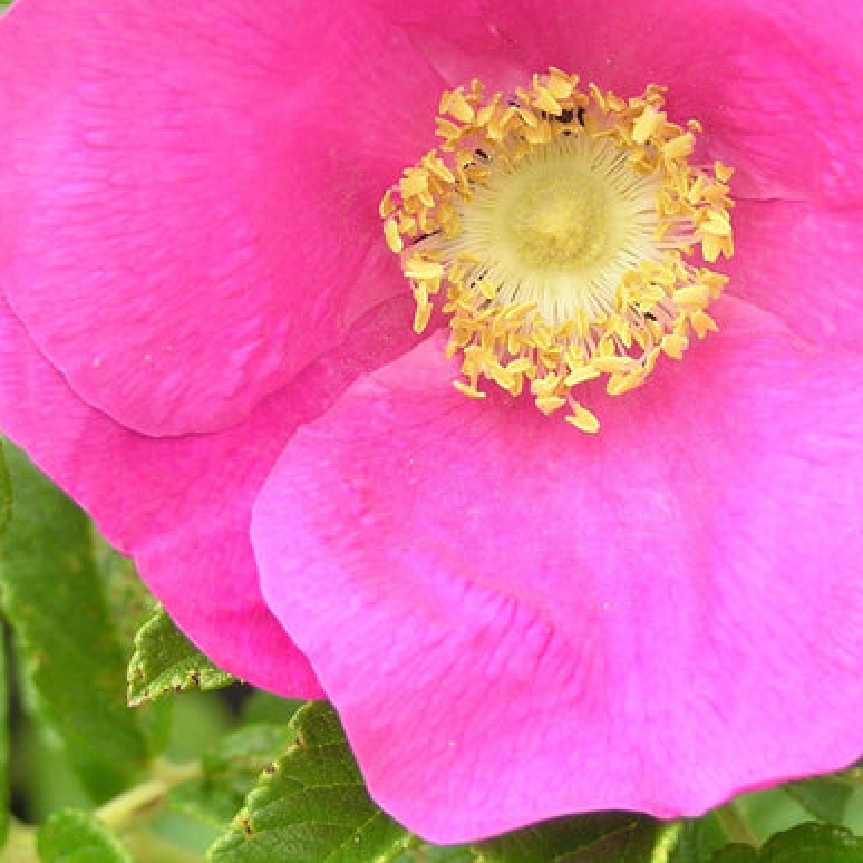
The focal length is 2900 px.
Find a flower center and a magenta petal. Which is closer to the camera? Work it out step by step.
Flower center: at (563, 237), depth ≈ 21.7 cm
Magenta petal: at (614, 571), depth ≈ 19.2 cm
Depths: 19.2 < 21.7
Closer: magenta petal
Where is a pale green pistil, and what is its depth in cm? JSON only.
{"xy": [558, 219], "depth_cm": 21.7}
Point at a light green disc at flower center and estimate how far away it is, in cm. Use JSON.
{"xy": [560, 226], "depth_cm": 21.7}
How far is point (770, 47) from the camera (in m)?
0.19
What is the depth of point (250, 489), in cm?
19.2
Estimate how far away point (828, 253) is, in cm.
19.8
